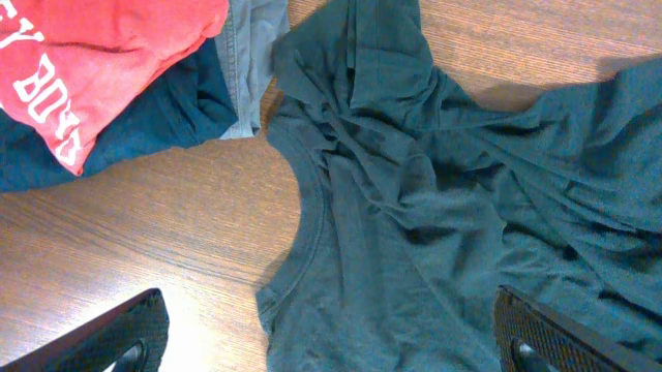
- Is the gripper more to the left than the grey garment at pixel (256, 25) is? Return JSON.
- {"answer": false}
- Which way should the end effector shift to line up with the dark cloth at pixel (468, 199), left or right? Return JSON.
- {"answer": "right"}
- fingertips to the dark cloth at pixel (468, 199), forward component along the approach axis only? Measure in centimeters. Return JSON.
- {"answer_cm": 21.0}
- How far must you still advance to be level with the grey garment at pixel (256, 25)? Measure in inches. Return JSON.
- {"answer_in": 11.6}
